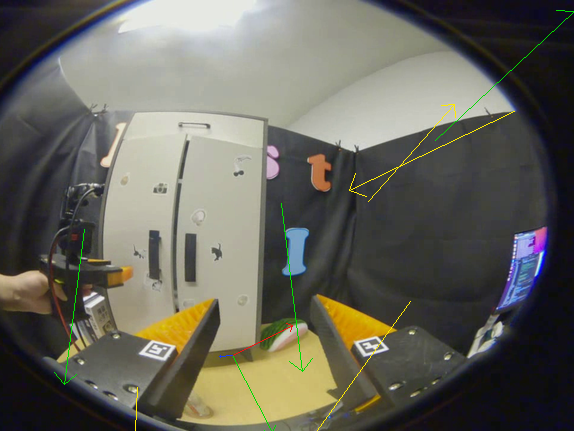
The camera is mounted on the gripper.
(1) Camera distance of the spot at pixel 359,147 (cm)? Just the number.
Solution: 149.3
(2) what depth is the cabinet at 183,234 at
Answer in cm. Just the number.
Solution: 49.0
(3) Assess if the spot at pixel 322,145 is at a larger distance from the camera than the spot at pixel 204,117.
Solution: yes
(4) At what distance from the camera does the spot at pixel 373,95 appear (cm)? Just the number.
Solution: 139.7
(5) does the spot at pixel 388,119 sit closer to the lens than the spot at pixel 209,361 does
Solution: no
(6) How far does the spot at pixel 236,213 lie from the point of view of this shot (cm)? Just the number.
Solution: 57.1
